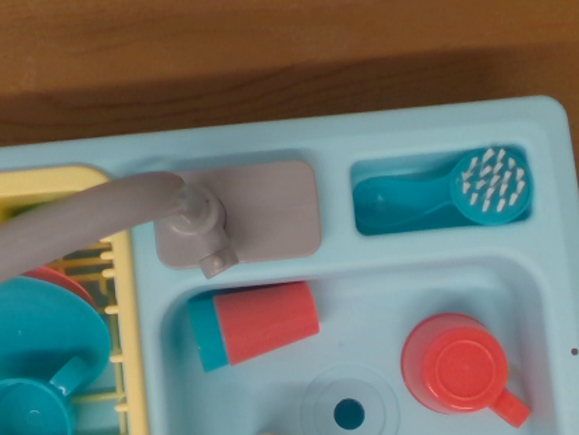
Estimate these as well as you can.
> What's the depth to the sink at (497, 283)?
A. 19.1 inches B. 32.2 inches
A
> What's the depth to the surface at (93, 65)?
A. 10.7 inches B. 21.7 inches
B
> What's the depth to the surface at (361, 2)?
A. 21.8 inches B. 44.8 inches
A
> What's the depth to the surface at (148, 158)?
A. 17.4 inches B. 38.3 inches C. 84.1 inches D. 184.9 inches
A
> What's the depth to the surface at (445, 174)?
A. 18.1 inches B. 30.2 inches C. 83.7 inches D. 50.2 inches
A
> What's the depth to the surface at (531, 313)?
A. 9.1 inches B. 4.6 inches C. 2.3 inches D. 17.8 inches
D
